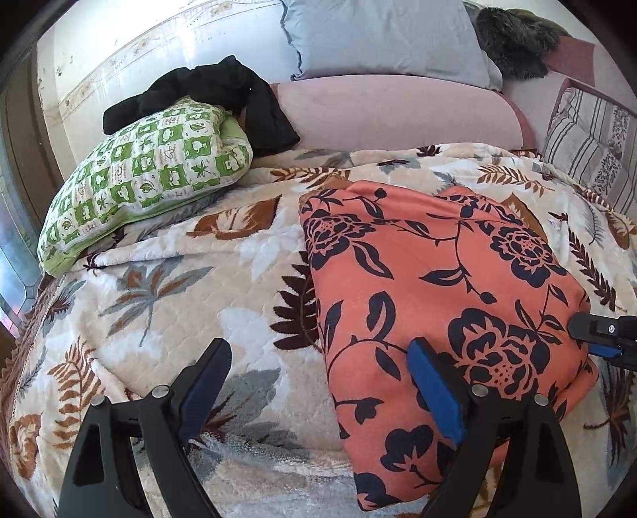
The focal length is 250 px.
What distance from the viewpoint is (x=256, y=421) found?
138 millimetres

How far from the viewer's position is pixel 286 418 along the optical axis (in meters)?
0.14

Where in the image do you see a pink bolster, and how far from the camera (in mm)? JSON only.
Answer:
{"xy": [398, 116], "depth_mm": 408}

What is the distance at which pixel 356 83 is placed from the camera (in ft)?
1.34

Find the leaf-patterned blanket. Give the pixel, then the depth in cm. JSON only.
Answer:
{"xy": [167, 295], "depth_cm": 23.5}

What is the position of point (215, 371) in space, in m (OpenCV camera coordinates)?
(-0.043, 0.041, 0.091)

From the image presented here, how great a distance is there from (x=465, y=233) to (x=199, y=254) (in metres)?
0.29

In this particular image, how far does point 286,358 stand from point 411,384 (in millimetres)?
102

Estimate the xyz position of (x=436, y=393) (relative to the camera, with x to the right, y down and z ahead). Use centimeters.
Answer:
(4.5, 4.5, 7.6)

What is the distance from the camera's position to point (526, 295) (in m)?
0.12

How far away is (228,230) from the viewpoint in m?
0.29

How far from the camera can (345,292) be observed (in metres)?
0.14

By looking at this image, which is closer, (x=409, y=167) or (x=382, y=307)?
(x=382, y=307)

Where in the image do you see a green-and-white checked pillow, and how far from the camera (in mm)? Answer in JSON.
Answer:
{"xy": [147, 179], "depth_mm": 292}

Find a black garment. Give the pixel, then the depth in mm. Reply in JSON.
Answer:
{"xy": [215, 96], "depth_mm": 379}

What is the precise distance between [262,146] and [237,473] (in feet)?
1.55

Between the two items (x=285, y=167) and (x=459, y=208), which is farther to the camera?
(x=285, y=167)

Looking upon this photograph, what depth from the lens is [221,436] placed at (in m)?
0.12

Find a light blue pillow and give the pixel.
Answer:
(382, 40)

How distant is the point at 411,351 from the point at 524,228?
0.579 feet

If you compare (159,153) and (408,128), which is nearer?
(159,153)

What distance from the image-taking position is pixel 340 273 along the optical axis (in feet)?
0.50

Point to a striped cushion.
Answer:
[593,144]
